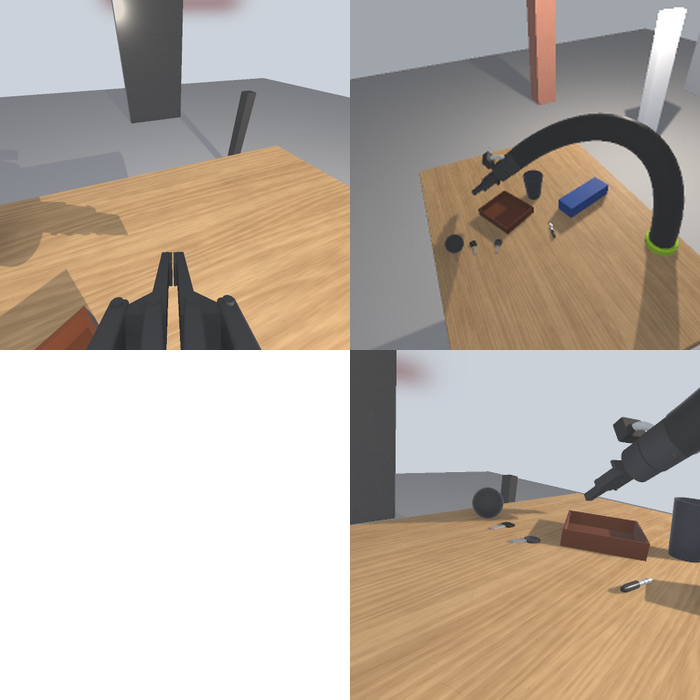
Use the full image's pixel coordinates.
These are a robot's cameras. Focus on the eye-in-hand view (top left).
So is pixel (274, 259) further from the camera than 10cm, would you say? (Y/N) Y
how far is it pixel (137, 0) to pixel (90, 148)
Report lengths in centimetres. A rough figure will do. 146
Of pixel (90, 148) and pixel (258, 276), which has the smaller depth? pixel (258, 276)
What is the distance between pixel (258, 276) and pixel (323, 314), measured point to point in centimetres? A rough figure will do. 5
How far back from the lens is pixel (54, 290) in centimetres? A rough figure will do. 15
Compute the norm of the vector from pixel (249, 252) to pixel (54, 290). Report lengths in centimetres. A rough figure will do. 19
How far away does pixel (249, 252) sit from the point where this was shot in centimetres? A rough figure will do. 18
